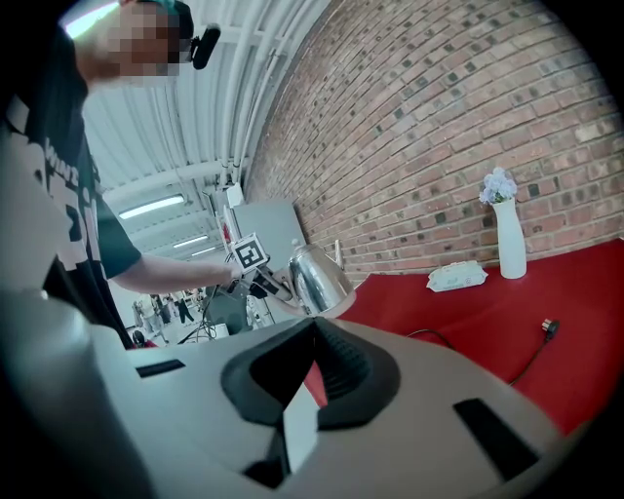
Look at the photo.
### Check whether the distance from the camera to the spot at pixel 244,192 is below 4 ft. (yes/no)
no

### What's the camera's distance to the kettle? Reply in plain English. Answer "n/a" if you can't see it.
Roughly 1.2 ft from the viewpoint.

